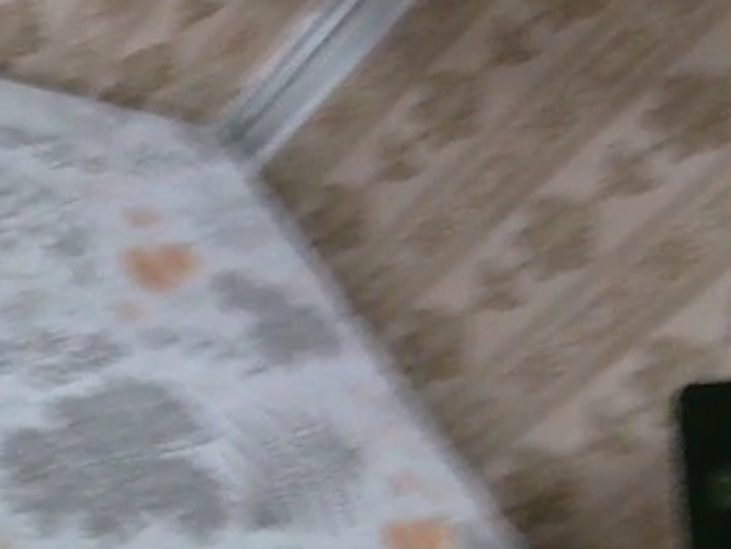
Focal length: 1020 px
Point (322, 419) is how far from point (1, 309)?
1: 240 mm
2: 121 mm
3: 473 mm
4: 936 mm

1

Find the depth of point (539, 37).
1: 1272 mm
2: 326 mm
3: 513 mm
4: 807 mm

4

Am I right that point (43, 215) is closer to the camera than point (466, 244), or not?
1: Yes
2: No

1

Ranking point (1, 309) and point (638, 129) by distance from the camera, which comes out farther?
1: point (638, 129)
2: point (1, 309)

1

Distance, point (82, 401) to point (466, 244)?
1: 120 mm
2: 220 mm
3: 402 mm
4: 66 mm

3

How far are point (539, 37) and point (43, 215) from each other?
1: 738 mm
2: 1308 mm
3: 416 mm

3

